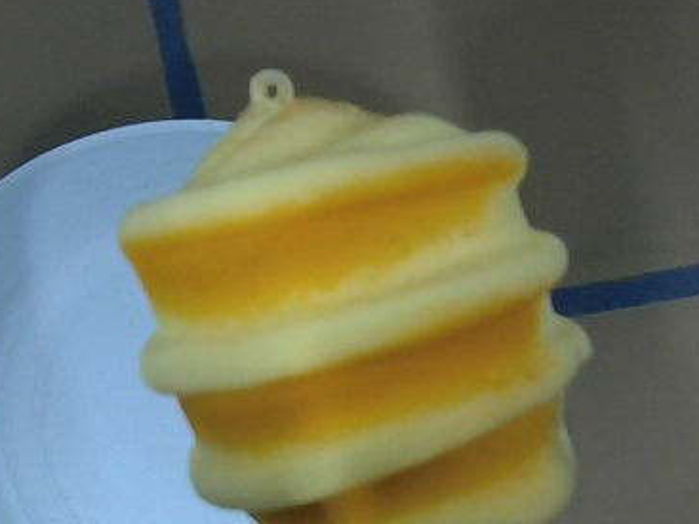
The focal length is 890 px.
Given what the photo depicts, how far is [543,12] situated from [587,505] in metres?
0.16

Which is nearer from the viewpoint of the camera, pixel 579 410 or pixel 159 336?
pixel 159 336

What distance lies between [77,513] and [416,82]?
17.9cm

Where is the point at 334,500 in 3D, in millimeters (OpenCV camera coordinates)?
(-2, 32, 117)

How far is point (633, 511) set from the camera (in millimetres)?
292

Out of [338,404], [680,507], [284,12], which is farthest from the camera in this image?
[680,507]

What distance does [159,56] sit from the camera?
0.888 feet

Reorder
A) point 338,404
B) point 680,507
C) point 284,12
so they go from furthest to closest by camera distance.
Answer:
point 680,507, point 284,12, point 338,404

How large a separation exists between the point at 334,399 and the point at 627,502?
0.21 metres

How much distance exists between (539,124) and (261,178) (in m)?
0.17

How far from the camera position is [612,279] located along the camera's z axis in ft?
0.92

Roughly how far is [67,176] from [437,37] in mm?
116

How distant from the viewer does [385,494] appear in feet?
0.39

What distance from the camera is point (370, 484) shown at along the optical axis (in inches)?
4.61

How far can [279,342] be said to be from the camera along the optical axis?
0.373 ft

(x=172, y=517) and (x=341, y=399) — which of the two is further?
(x=172, y=517)

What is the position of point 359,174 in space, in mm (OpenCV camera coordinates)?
(1, -11, 115)

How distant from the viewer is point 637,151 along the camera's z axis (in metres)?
0.27

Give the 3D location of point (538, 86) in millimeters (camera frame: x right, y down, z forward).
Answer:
(57, -53, 270)

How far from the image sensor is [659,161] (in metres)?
0.27

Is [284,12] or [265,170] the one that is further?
[284,12]

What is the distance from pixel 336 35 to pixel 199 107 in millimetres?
47

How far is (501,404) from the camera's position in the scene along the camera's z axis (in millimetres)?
120
